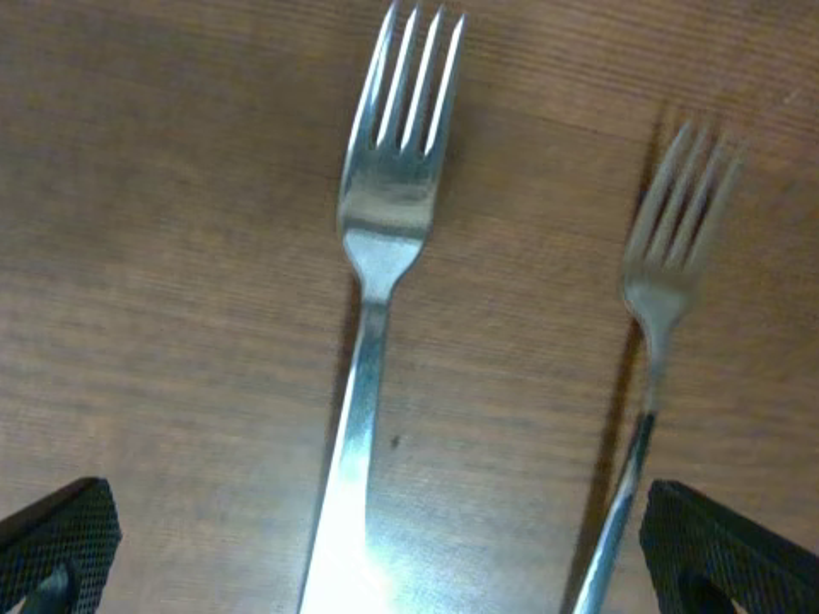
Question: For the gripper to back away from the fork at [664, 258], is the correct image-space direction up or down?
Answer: down

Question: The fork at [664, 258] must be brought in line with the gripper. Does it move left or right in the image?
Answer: left

